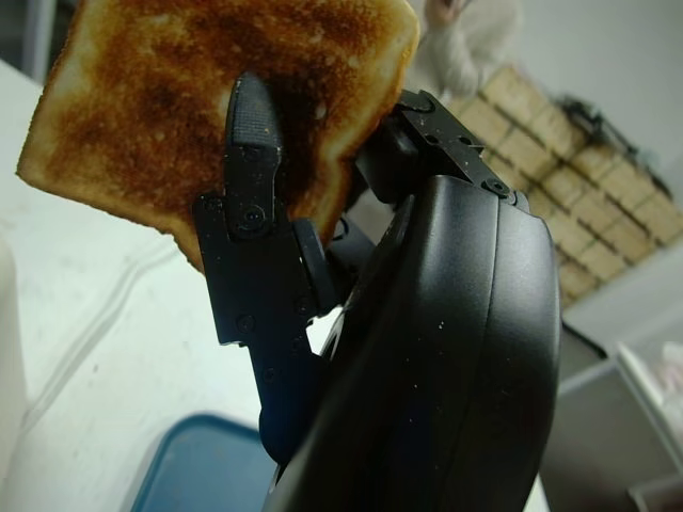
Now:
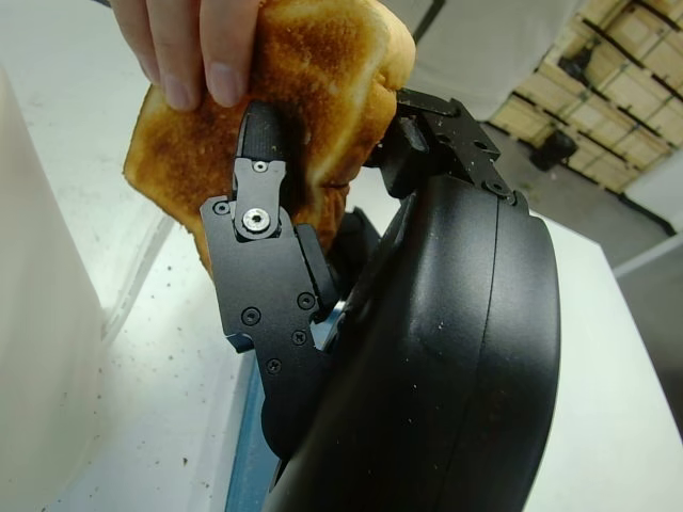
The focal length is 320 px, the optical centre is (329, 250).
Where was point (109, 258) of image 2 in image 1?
[47, 353]
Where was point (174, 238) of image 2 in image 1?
[110, 339]
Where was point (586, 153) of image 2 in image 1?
hidden
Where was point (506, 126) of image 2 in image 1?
hidden
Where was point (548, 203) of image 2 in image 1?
hidden
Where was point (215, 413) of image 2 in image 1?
[104, 511]
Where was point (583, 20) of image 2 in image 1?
[518, 170]
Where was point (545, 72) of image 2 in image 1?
hidden
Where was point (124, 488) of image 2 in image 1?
out of view
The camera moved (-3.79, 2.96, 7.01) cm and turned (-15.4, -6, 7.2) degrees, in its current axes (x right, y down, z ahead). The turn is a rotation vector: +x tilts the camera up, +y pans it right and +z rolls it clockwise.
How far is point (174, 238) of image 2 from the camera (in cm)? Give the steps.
Match in image 1: (110, 339)
Lens distortion: small
With the camera's turn undone = (110, 339) rotated by (15.4, 6, -7.2) degrees = (171, 270)
Disparity in y = 270 - 238 = 32 px
Pixels from centre = 270 - 250 = 20 px
Depth = (focal length * move down - pixels from centre * move ahead) / disparity = (320 * 2.96 - 20 * 7.01) / 32 = (947.2 - 140.2) / 32 = 807 / 32 = 25.2 cm
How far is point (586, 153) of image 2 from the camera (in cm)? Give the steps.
Match in image 1: hidden, so can't triangulate
Depth by eye ≈ 240.5 cm
